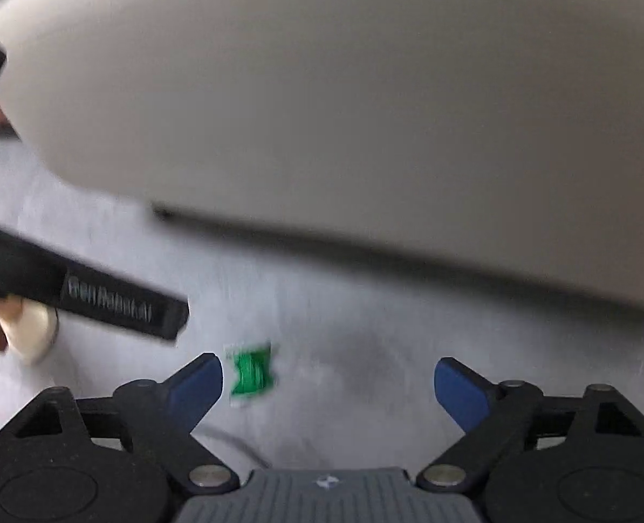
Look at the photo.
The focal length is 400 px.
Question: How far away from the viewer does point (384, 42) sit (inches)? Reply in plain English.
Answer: Approximately 5.7 inches.

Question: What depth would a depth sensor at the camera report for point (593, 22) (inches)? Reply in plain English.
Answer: Roughly 4.0 inches.

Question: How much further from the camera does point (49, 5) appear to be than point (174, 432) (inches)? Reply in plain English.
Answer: Estimated 3.6 inches.

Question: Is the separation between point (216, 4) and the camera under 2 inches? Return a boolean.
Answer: false

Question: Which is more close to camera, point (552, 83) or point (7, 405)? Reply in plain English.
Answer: It looks like point (552, 83) is nearer.

